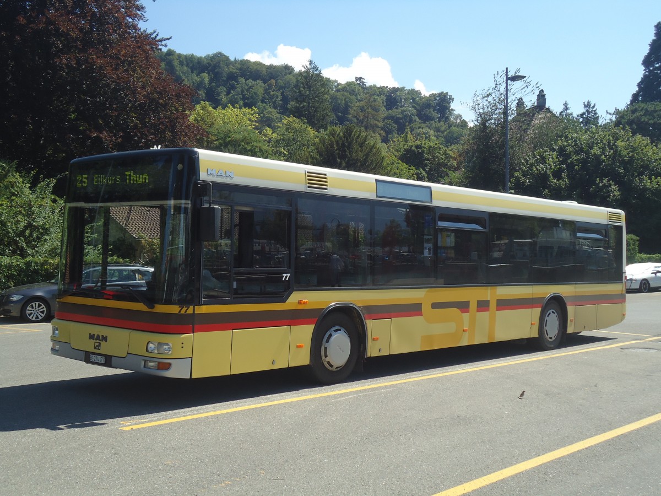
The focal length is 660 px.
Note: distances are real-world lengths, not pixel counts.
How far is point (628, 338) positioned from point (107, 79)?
65.5 ft

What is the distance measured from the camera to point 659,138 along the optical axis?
6975 centimetres

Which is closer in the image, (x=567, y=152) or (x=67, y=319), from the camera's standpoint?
(x=67, y=319)

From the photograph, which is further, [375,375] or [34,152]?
[34,152]

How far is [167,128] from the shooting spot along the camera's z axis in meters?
26.8

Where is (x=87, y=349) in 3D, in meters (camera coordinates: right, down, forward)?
(-2.89, 1.20, 7.85)

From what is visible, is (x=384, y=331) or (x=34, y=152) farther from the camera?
(x=34, y=152)

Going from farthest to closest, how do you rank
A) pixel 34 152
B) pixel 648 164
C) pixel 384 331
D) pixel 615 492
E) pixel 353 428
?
pixel 648 164, pixel 34 152, pixel 384 331, pixel 353 428, pixel 615 492

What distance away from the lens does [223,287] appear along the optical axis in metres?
7.65

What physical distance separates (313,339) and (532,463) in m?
3.61

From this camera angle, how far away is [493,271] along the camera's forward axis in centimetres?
1170

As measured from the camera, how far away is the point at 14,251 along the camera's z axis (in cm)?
1956

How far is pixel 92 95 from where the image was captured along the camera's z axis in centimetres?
2483

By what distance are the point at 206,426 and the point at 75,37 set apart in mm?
21987

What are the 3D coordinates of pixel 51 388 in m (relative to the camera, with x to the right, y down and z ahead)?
(-3.51, 1.77, 8.30)

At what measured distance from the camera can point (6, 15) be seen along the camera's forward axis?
24594 mm

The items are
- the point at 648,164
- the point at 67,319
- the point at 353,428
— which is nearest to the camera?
the point at 353,428

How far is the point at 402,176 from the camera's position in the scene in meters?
76.9

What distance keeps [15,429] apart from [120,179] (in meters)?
3.03

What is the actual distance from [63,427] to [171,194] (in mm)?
2667

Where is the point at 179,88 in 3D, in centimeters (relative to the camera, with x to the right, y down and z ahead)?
(-626, -662, 2741)

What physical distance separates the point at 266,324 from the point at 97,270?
2181 mm

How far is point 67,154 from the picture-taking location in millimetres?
25234
